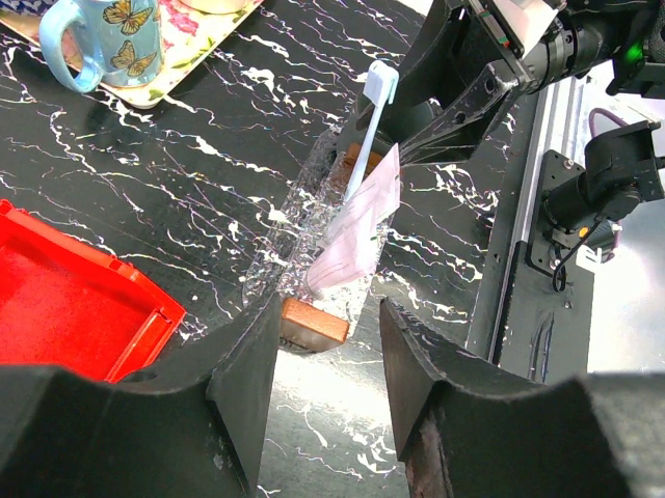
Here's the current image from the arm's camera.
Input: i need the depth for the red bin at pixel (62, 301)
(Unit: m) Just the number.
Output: 0.353
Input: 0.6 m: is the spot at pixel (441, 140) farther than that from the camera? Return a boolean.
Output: False
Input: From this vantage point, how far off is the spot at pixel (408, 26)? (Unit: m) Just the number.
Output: 0.608
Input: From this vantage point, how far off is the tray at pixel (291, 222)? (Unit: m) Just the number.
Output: 0.445
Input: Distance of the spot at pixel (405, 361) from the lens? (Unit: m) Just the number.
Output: 0.096
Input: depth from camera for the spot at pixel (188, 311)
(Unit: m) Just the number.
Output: 0.384
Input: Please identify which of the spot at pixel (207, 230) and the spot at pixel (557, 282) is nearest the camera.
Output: spot at pixel (207, 230)
